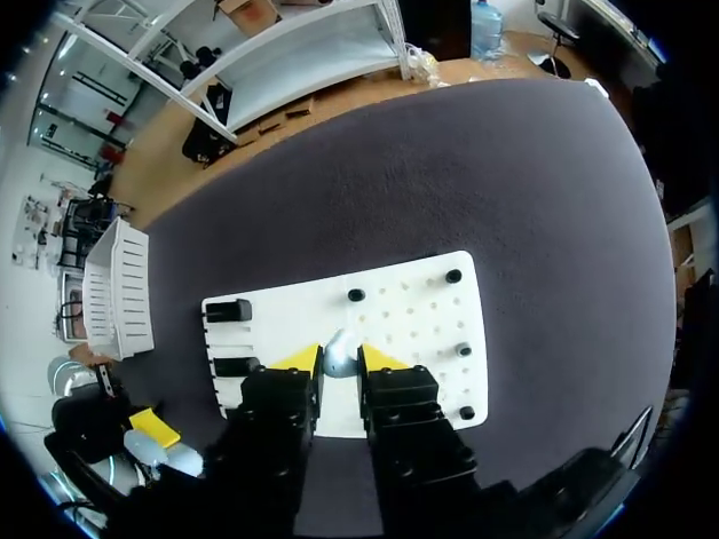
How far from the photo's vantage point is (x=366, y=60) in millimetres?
955

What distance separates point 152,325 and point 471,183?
19.73 inches

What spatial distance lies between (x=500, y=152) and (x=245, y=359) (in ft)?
1.078

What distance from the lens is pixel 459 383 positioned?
17.6 centimetres

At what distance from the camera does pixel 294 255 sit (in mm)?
233

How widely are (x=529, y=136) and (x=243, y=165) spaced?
1.141ft

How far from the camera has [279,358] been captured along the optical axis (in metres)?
0.218

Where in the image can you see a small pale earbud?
(337, 357)

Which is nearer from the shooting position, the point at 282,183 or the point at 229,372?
the point at 229,372

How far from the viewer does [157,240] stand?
0.313 m

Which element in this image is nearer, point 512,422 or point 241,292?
point 512,422

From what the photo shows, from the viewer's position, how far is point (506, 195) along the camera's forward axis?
0.187 meters

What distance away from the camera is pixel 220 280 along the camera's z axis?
0.843 feet

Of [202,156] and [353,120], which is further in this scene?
[202,156]

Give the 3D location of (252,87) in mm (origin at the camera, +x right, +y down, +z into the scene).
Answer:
(-695, -1203, 1147)

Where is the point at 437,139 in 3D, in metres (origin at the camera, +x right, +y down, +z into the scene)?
(0.080, -0.129, 0.208)

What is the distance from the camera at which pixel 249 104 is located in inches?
44.40

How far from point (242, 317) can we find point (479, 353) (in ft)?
0.692
